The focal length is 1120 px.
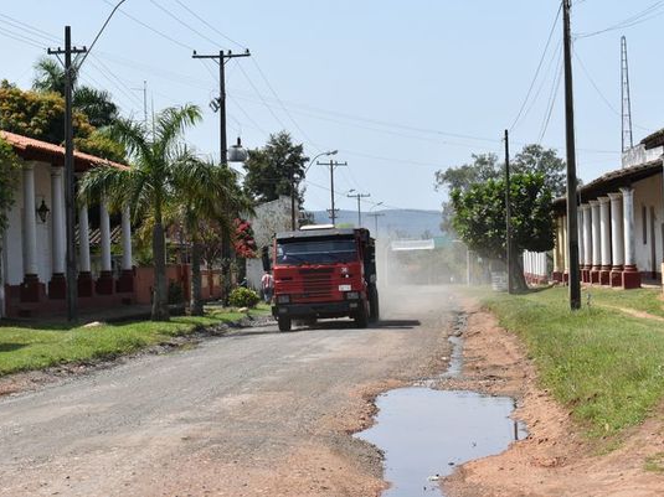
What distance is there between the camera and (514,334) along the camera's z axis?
87.3ft

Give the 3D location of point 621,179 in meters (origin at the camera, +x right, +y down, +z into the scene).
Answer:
(10.50, -2.52, 40.58)

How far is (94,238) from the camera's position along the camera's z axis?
4930 centimetres

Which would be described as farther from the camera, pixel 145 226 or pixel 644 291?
pixel 145 226

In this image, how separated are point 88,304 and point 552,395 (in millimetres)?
28245

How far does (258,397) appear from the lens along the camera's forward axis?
1488cm

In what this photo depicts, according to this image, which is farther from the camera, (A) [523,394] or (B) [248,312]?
(B) [248,312]

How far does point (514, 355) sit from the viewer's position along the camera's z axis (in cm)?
2173

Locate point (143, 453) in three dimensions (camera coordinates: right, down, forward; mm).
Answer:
(-1768, 1920, 10441)

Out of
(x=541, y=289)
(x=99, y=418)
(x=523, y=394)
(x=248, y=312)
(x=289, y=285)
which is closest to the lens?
(x=99, y=418)

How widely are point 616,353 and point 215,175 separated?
64.3 ft

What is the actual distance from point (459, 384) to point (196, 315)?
20.4m

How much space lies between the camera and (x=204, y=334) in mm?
31849

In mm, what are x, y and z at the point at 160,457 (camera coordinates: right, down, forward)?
(-1565, 1916, 10176)

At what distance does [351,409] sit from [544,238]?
146 feet

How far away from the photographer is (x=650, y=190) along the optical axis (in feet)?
143

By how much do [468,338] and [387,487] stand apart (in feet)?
60.2

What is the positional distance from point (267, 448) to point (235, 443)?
42 centimetres

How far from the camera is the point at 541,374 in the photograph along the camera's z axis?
17.1 meters

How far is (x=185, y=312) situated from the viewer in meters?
38.2

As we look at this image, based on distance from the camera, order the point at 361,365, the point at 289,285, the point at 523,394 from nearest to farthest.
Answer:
the point at 523,394
the point at 361,365
the point at 289,285

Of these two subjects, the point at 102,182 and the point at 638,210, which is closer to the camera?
the point at 102,182

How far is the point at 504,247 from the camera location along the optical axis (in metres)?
59.1
